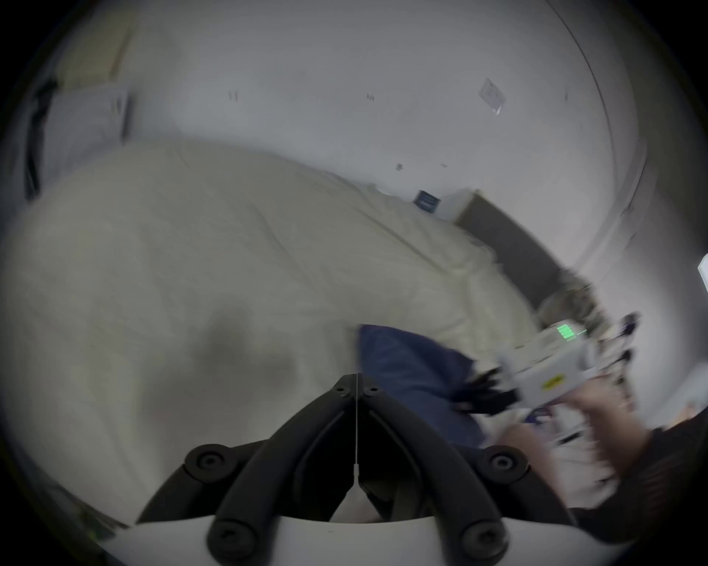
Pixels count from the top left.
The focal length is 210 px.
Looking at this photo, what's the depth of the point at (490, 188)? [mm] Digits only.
1291
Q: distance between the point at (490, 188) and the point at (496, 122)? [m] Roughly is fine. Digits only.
0.52
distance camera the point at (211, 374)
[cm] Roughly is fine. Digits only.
16
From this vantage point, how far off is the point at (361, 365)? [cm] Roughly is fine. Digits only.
25
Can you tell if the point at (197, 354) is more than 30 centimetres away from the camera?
no
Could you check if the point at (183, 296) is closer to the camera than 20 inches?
yes
